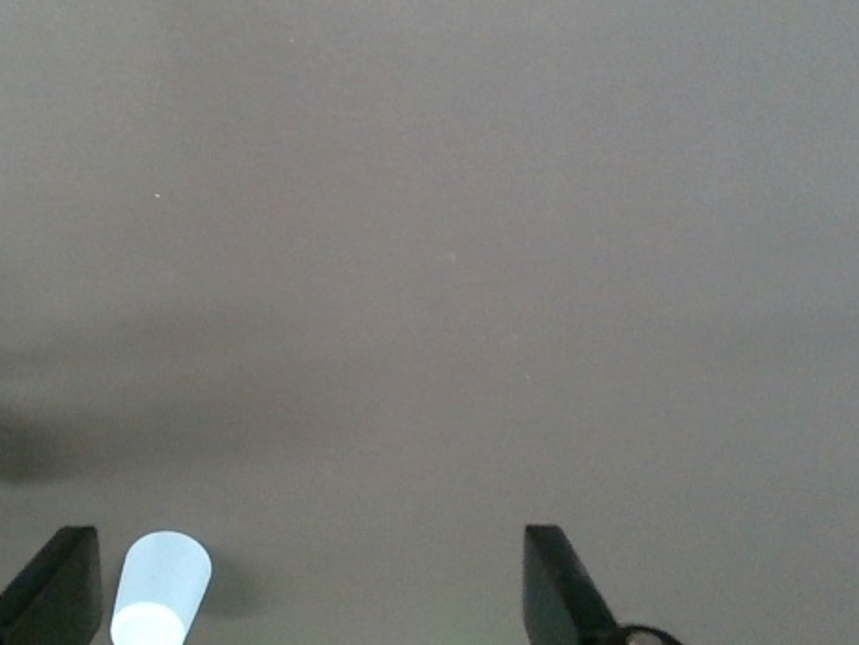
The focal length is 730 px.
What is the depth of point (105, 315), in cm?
57.0
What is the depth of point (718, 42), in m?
0.535
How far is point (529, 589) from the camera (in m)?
0.144
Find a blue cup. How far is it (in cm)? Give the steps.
Position in the image: (161, 595)
Edge pixels: (117, 584), (197, 611)
Apparent size = √((197 − 117)² + (611 − 584)²) = 84 px
True size ≈ 6.8 cm
Distance from the camera = focal length × true size ÷ apparent size = 730 × 6.8 ÷ 84 = 59.1 cm
